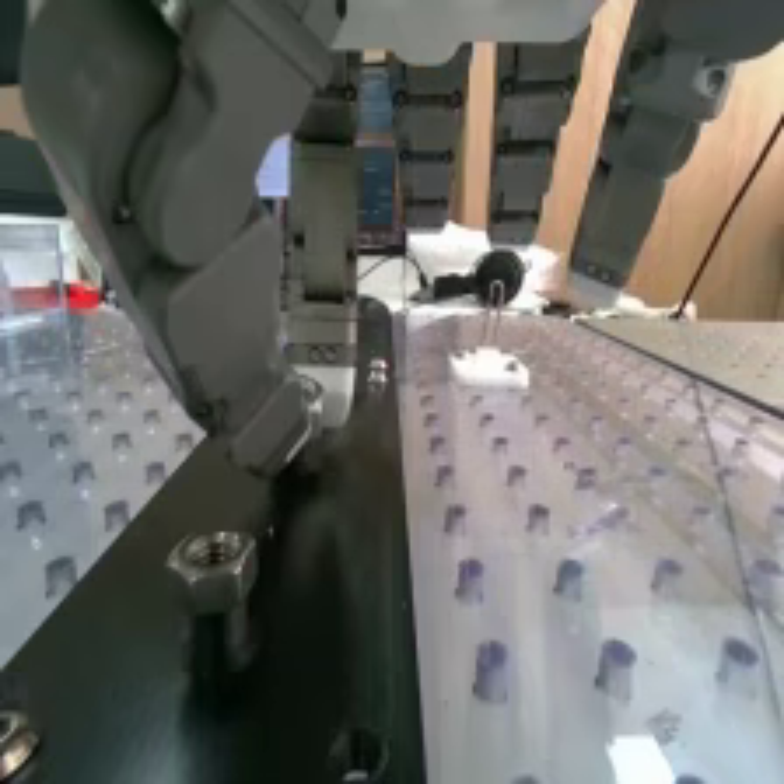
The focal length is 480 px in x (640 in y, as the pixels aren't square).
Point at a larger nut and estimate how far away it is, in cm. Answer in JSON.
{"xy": [215, 572], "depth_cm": 7.6}
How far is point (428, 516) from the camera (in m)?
0.139
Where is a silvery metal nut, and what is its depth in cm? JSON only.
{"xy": [22, 740], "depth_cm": 6.7}
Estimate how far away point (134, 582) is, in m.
0.098
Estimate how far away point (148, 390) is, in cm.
24.2
